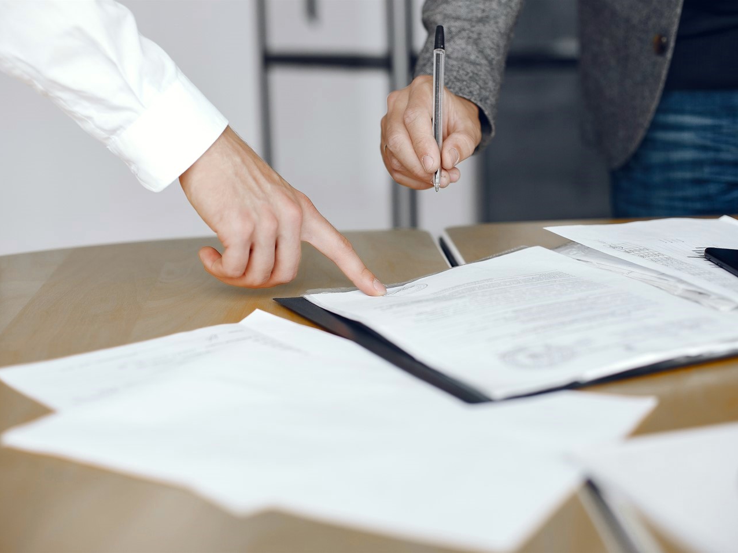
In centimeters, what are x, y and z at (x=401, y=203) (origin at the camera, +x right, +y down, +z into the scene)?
(11, -26, 232)

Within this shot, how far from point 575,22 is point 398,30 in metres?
0.56

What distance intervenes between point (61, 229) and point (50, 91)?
1661 mm

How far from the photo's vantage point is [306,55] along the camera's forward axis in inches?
88.5

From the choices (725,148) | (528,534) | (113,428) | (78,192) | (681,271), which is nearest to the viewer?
(528,534)

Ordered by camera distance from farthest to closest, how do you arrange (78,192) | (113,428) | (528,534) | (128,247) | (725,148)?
1. (78,192)
2. (725,148)
3. (128,247)
4. (113,428)
5. (528,534)

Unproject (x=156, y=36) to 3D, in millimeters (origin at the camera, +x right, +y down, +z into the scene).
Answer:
(-673, -762, 2115)

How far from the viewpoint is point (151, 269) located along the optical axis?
0.78 m

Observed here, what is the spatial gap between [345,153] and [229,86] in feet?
1.48

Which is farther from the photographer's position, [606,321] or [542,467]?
[606,321]

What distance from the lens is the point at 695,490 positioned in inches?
10.8

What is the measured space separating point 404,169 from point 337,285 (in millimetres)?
260

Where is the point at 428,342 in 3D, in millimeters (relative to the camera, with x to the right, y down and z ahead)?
(40, 45, 448)

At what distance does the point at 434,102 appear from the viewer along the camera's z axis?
755 mm

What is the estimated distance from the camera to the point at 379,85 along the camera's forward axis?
2312 millimetres

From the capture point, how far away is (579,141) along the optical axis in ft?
7.18

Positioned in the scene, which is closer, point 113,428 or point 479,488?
point 479,488

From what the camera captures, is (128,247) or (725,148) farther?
(725,148)

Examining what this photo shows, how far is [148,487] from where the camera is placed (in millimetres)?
309

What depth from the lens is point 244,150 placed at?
61 centimetres

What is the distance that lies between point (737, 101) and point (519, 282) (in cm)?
75

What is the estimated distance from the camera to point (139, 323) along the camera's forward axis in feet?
1.89

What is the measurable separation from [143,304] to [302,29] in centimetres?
181
